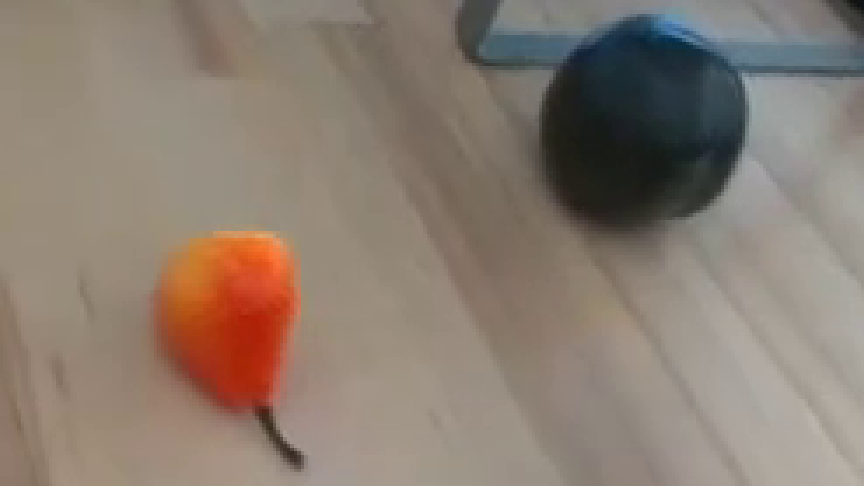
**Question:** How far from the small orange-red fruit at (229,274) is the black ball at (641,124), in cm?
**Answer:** 13.0 centimeters

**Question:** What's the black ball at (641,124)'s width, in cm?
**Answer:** 5.6 centimeters

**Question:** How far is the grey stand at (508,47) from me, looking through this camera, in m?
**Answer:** 0.360 meters

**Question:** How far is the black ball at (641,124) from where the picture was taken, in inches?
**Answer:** 11.7 inches

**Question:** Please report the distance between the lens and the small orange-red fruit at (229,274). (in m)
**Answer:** 0.225 meters

